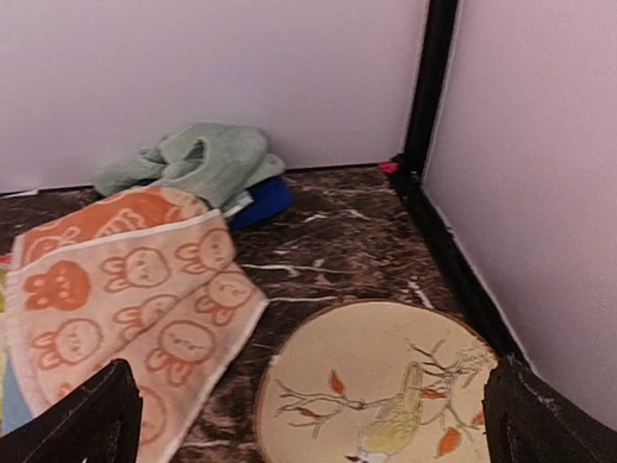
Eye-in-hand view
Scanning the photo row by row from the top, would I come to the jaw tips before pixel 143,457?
Yes.
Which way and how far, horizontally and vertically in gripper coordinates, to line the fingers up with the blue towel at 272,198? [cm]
Left by 4.5cm, down by 12.4cm.
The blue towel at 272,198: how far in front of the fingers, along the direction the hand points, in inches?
13.3in.
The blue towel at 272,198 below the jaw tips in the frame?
No.
